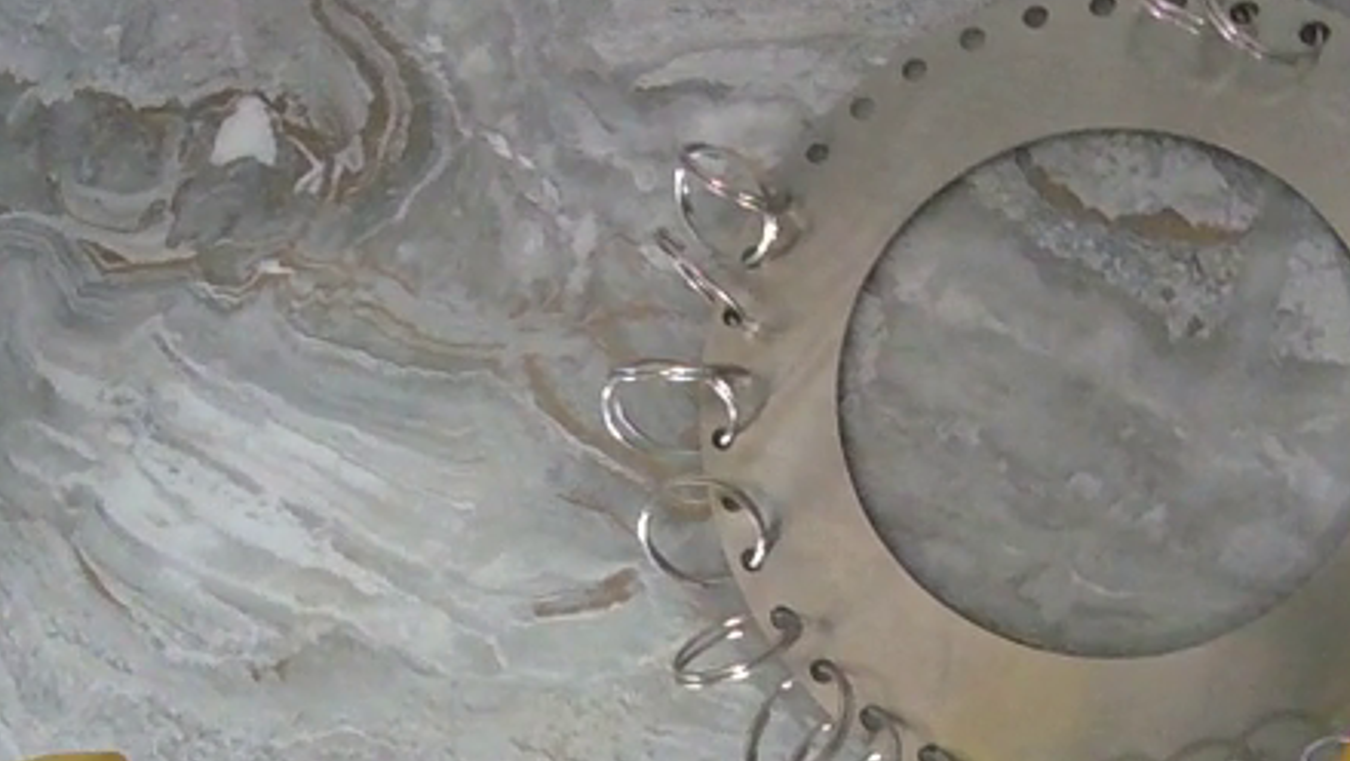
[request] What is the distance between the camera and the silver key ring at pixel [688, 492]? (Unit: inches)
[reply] 9 inches
